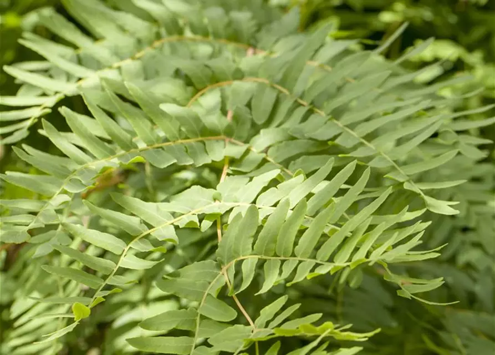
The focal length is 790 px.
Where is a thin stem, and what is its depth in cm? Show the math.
Location: (316, 111)
Edge pixels: (206, 86), (424, 194)
Apparent span = sqrt((424 - 206)**2 + (194 - 86)**2) = 243 px
Real span ~ 19.5 cm
Distance from the camera = focal length * real span / apparent span = 790 * 19.5 / 243 = 63.4 cm
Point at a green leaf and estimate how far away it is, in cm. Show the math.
Location: (41, 80)
Edge pixels: (3, 69), (75, 91)
Apparent span = sqrt((75 - 3)**2 + (91 - 69)**2) = 75 px
Real span ~ 6.1 cm
Distance from the camera = focal length * real span / apparent span = 790 * 6.1 / 75 = 64.3 cm
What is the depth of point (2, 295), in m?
0.684
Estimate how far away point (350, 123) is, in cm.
61.7
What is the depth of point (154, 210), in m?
0.538
